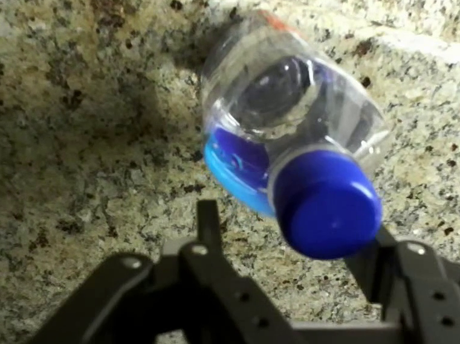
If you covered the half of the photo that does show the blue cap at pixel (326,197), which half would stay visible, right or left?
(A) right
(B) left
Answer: (B) left
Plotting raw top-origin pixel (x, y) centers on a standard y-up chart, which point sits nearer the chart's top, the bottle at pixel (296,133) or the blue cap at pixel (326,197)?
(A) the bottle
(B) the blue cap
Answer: (B) the blue cap
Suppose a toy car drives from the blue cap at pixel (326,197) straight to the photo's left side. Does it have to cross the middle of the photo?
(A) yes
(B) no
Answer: (A) yes
